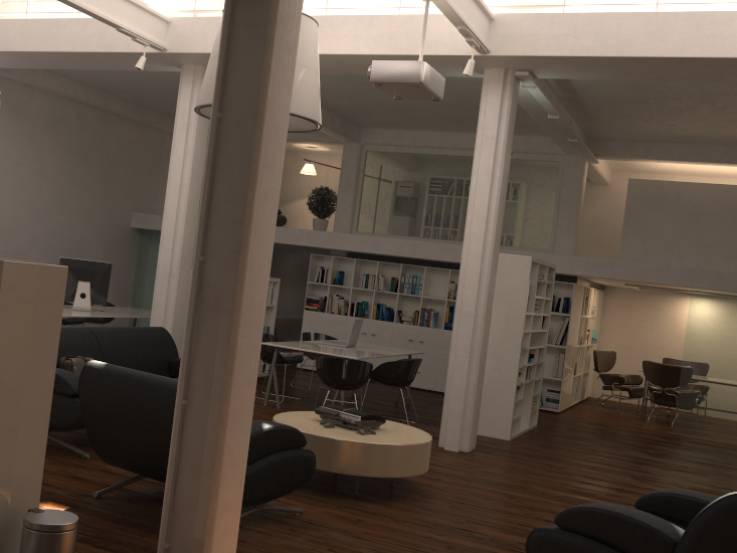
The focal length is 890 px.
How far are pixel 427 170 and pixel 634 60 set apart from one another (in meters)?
8.52

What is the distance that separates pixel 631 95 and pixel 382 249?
20.2ft

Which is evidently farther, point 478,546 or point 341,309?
point 341,309

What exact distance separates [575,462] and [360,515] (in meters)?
5.04

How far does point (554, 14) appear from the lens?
423 inches

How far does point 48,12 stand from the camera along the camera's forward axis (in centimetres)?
1371

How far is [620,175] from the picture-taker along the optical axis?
69.4 ft

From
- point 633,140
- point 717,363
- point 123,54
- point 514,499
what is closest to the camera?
point 514,499

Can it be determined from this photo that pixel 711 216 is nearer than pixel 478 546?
No

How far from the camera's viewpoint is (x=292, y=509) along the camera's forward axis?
7464 millimetres

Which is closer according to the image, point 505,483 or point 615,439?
point 505,483

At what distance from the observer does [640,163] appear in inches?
775

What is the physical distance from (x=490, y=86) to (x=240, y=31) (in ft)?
21.0

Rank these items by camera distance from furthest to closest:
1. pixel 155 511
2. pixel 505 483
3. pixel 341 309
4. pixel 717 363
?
pixel 341 309, pixel 717 363, pixel 505 483, pixel 155 511

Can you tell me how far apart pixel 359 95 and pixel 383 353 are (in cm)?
478

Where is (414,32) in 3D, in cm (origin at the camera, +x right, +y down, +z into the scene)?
(59, -310, 1138)

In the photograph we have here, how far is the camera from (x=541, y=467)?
11.3 m

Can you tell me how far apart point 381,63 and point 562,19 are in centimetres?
308

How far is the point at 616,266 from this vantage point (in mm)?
16348

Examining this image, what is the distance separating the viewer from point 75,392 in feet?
27.9

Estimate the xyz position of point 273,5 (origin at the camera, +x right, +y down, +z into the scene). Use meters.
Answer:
(-0.61, -1.76, 5.75)

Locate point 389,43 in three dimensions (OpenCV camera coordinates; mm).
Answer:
(269, -2995, 11496)

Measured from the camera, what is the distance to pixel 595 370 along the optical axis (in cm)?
1943
